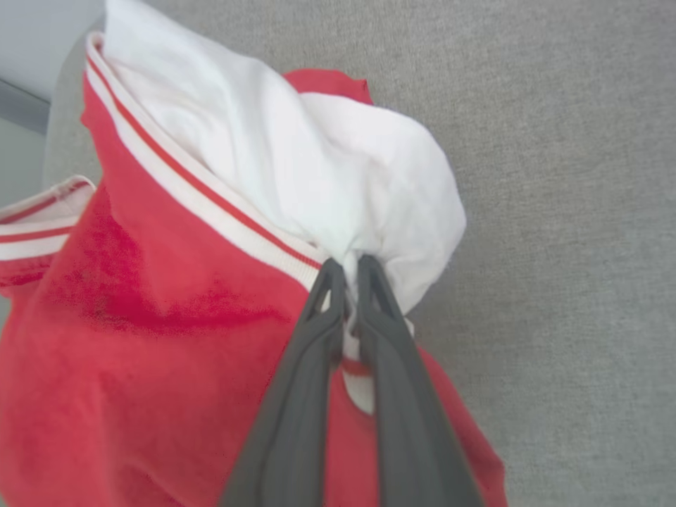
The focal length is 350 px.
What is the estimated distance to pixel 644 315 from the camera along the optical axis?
0.127 metres

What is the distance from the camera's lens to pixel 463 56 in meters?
0.159

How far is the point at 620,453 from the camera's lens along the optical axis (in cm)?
12.7

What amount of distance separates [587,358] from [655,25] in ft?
0.503

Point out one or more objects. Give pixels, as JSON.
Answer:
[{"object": "garment", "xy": [147, 317]}]

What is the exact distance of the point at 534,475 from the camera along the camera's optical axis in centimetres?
13.5

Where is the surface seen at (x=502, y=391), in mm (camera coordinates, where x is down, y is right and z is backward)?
(58, 69, -140)

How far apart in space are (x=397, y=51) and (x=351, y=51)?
0.081 ft

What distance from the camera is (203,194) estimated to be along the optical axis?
122 millimetres

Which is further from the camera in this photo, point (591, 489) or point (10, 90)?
point (10, 90)

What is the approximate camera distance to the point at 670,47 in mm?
133

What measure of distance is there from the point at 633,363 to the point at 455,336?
0.071 metres

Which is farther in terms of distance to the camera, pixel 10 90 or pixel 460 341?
pixel 10 90

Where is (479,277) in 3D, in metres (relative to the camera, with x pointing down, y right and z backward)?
(0.011, 0.061, -0.146)

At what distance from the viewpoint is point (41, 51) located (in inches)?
19.14

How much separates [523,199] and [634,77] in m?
0.074

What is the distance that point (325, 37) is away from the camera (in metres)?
0.182
